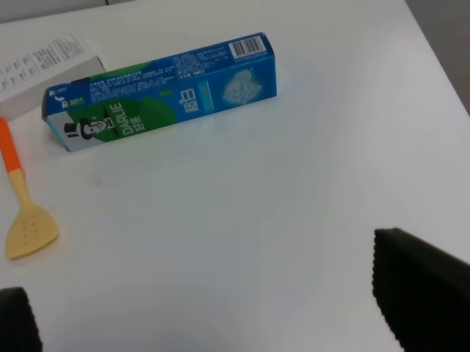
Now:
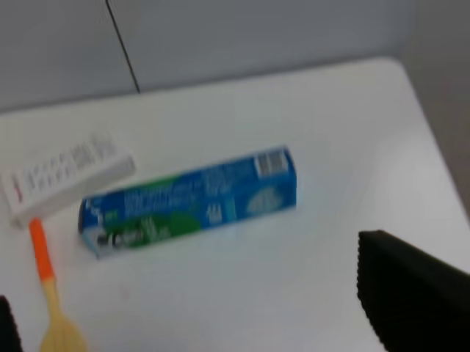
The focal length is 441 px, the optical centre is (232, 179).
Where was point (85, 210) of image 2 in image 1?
[49, 97]
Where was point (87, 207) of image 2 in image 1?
[51, 95]
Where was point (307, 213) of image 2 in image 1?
[286, 104]
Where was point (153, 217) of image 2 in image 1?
[122, 103]
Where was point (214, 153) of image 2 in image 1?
hidden
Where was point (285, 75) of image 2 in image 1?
out of view
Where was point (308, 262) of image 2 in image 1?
[288, 148]
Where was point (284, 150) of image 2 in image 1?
[260, 36]
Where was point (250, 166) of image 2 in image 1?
[224, 49]
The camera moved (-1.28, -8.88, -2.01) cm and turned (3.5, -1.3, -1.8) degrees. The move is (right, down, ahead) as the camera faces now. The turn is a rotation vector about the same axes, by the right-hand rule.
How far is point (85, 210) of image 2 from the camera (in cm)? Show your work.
Match in image 1: (49, 97)
Lens distortion: small
With the camera's turn undone = (49, 97) rotated by (-3.5, 1.3, 1.8) degrees = (65, 120)
Disparity in y = 120 - 210 = -90 px
Pixels from centre = 120 - 179 = -59 px
Depth = (focal length * move down - pixels from centre * move ahead) / disparity = (441 * (-8.88) - (-59) * (-2.01)) / (-90) = (-3916.08 - 118.59) / (-90) = -4034.67 / (-90) = 44.8 cm
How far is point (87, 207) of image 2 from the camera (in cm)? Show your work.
Match in image 1: (51, 95)
Lens distortion: small
With the camera's turn undone = (51, 95) rotated by (-3.5, 1.3, 1.8) degrees = (67, 118)
Disparity in y = 118 - 207 = -89 px
Pixels from centre = 118 - 179 = -61 px
Depth = (focal length * move down - pixels from centre * move ahead) / disparity = (441 * (-8.88) - (-61) * (-2.01)) / (-89) = (-3916.08 - 122.61) / (-89) = -4038.69 / (-89) = 45.4 cm
